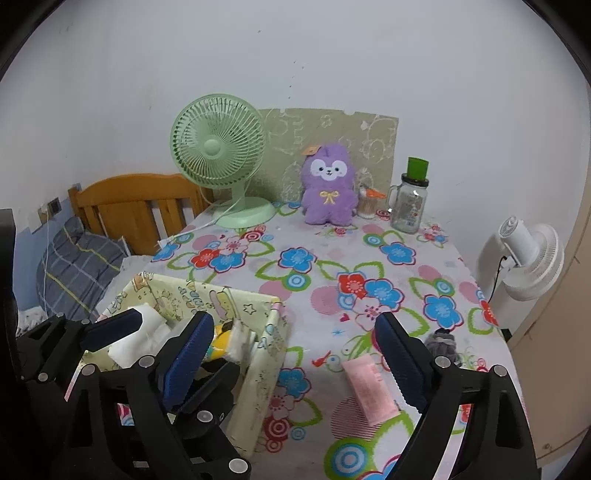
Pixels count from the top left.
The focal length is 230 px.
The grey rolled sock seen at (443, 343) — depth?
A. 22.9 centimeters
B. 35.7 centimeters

A

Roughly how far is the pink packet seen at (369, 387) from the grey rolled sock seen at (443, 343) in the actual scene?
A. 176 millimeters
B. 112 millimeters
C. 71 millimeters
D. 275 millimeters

B

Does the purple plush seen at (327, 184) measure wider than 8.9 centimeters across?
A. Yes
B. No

A

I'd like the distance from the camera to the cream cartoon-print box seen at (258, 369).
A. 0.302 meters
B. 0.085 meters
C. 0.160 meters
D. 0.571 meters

C

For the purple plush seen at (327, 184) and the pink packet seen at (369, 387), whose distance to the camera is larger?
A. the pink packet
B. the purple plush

B

